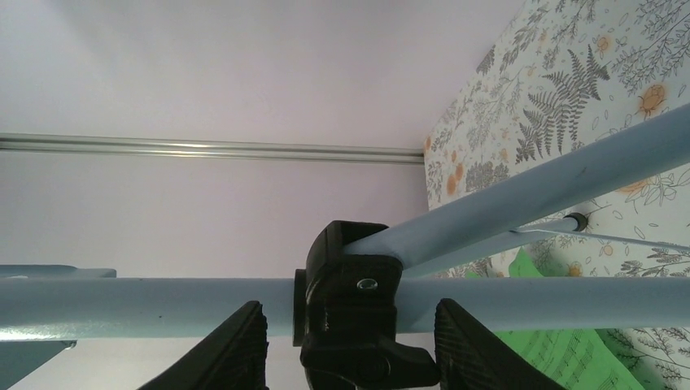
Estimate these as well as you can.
### i need the depth for the black collar @ (357, 317)
approximately 99mm

### i need the depth for the spot at pixel (398, 94)
approximately 637mm

### i need the depth for the spot at pixel (194, 19)
approximately 463mm

### i need the depth for the spot at pixel (74, 54)
approximately 519mm

